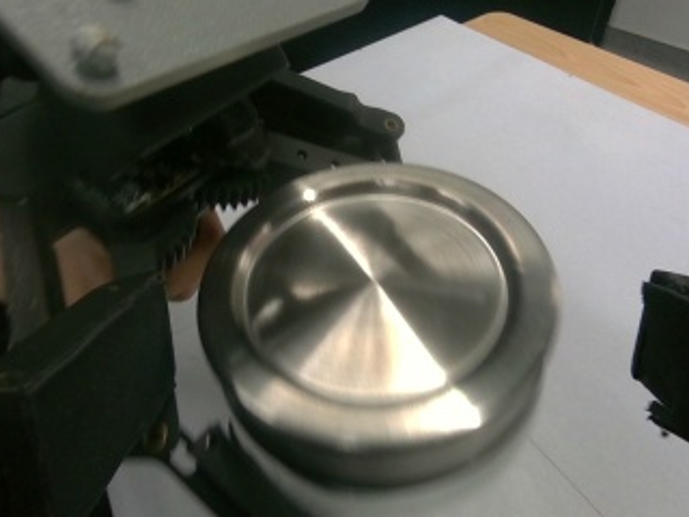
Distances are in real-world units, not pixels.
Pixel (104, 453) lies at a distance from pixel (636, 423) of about 259 millimeters.
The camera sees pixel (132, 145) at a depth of 73 millimeters.
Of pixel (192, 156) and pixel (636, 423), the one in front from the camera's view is pixel (192, 156).
